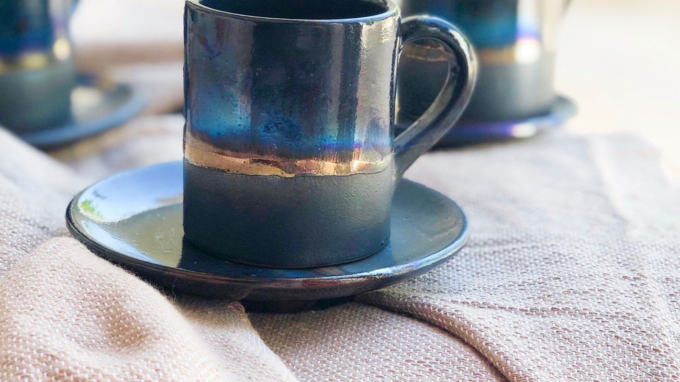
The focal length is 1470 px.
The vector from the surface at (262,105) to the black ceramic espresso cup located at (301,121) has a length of 13 mm.
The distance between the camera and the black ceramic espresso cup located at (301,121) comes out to 429 mm.
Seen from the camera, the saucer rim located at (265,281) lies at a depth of 422 mm.
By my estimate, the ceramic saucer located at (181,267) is 435 mm from the camera.
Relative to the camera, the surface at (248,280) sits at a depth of 422 mm.
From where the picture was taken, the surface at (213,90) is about 436 mm away.
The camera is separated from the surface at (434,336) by 437 mm.
